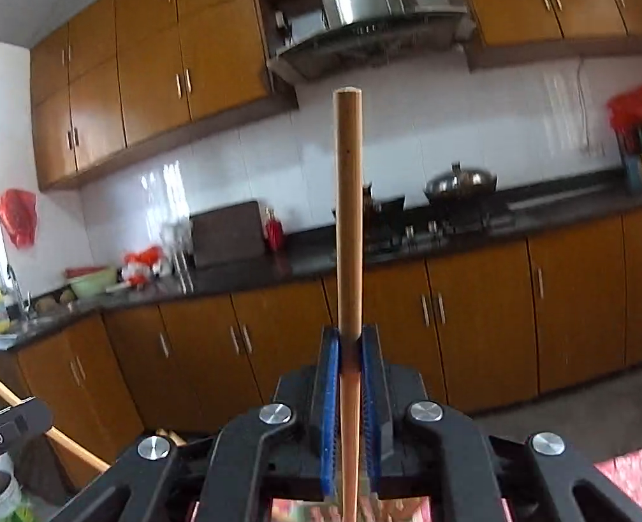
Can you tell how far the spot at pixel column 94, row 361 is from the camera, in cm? 158.4
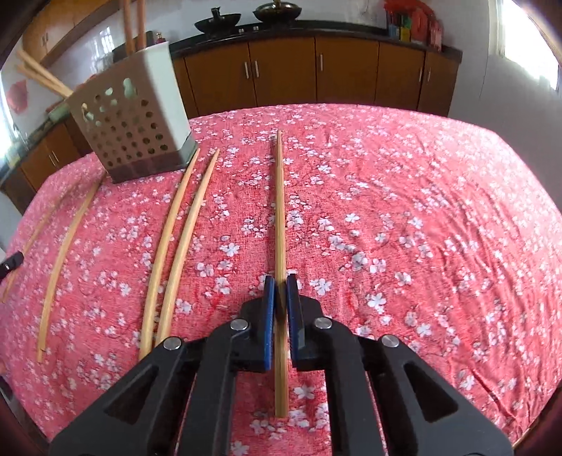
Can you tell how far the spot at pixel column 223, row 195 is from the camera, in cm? 18.3
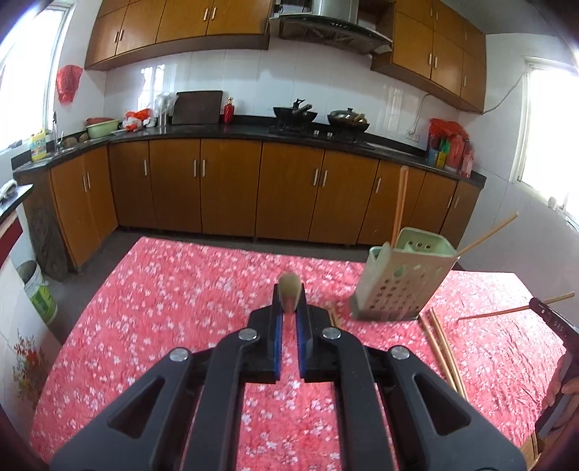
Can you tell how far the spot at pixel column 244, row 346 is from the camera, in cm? 6.6
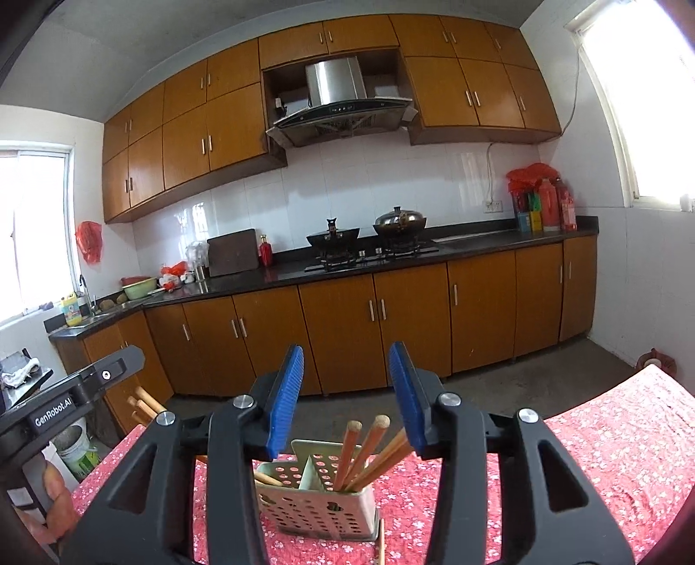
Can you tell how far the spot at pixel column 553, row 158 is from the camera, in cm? 141.1
